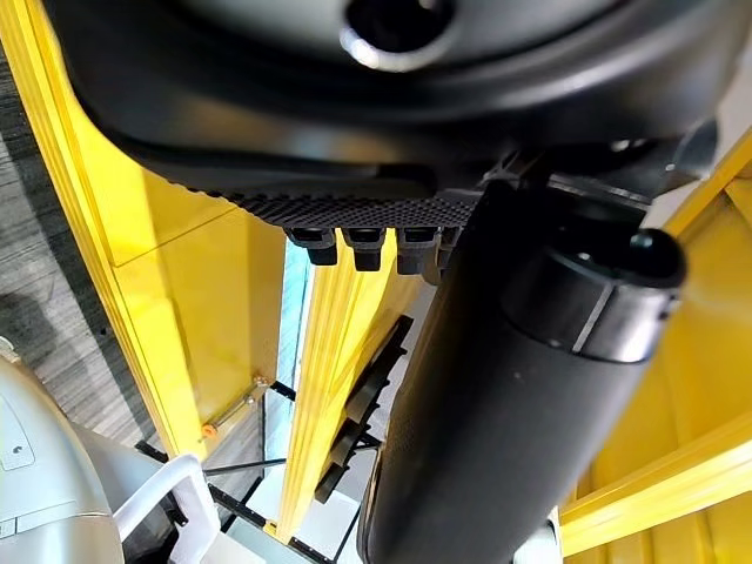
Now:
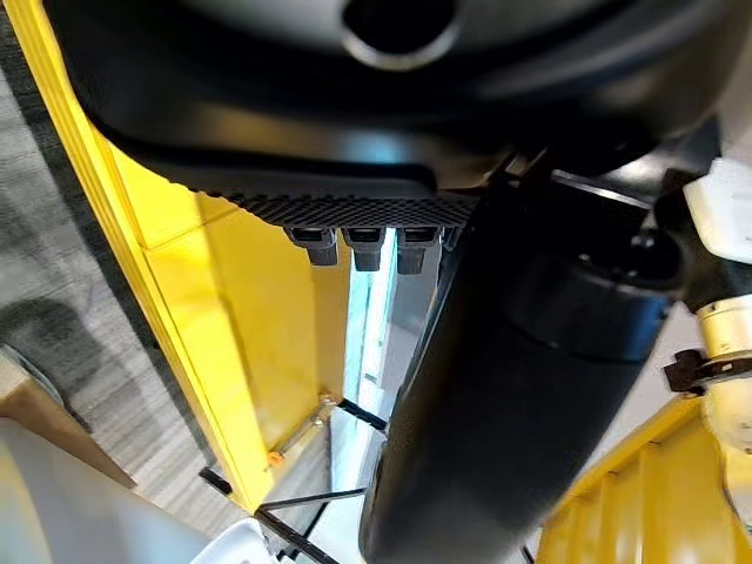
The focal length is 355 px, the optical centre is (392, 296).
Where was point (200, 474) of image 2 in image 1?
[136, 446]
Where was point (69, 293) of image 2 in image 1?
[35, 288]
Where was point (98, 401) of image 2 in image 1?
[50, 377]
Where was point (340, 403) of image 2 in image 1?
[272, 385]
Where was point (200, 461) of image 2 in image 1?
[136, 434]
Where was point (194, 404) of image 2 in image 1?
[140, 382]
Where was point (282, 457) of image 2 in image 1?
[216, 430]
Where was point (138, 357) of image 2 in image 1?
[86, 341]
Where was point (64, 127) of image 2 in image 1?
[61, 183]
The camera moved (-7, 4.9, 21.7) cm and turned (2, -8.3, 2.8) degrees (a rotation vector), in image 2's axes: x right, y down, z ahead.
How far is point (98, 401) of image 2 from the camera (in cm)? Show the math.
In image 1: (50, 377)
Lens distortion: small
Without the rotation = (50, 377) rotated by (-2, 8.3, -2.8) degrees = (139, 394)
Parallax in x = 139 − 98 = 41 px
Pixels from centre = 139 − 392 = -253 px
Depth = (focal length × move right − pixels from centre × move ahead) / parallax = (355 × (-7) − (-253) × 21.7) / 41 = (-2485 − (-5490.1)) / 41 = 3005.1 / 41 = 73.3 cm
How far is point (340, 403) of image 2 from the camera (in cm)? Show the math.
In image 1: (272, 385)
Lens distortion: small
Without the rotation = (272, 385) rotated by (-2, 8.3, -2.8) degrees = (331, 399)
Parallax in x = 331 − 340 = -9 px, too small to triangulate
Depth ≈ 128.2 cm
